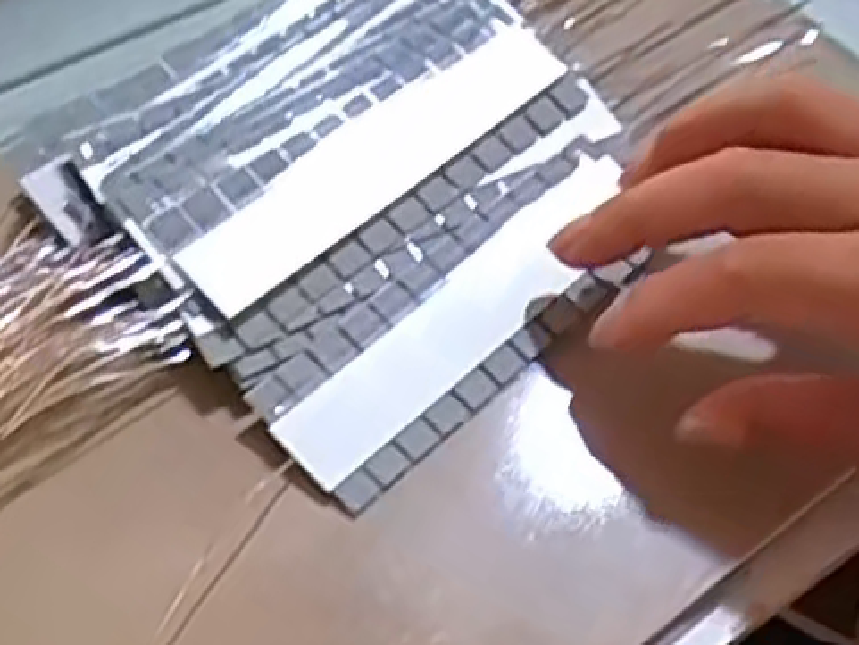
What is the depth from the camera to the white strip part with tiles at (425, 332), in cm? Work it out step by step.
Edge pixels: (293, 457), (621, 172)
Physical span parallel to the image plane ≈ 11.5 cm
Span in pixels = √((621 − 293)² + (457 − 172)²) = 435 px
Focal length ≈ 1170 px
Depth = focal length × physical span / span in pixels = 1170 × 11.5 / 435 = 30.9 cm
